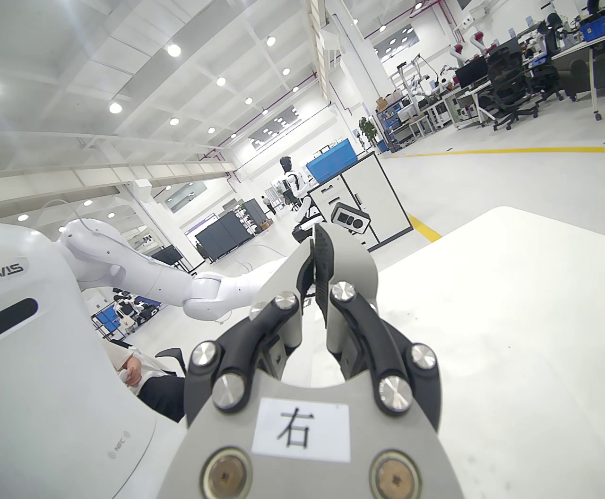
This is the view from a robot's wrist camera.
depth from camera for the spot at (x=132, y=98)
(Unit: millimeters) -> It's 3847 millimeters away.
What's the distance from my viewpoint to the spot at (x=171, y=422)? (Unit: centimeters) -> The camera is 38.2 centimeters from the spot at (x=171, y=422).
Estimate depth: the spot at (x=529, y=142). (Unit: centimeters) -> About 249.0 centimeters.
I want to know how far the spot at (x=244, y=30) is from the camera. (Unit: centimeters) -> Looks like 398.2 centimeters.
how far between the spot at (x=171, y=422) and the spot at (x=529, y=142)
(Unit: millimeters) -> I get 3812 millimeters.
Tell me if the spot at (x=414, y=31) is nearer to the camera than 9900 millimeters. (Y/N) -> Y
